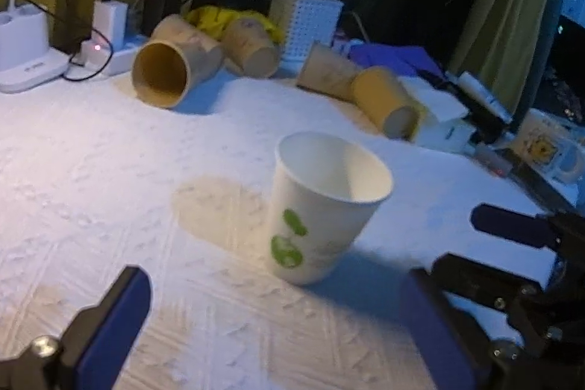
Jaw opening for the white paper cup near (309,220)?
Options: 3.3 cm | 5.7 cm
5.7 cm
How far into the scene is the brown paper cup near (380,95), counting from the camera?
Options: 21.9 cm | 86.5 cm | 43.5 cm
43.5 cm
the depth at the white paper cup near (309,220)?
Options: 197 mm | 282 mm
197 mm
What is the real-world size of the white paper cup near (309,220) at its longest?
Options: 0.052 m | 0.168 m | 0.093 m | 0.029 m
0.093 m
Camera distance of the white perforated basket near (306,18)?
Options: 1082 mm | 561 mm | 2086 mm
561 mm
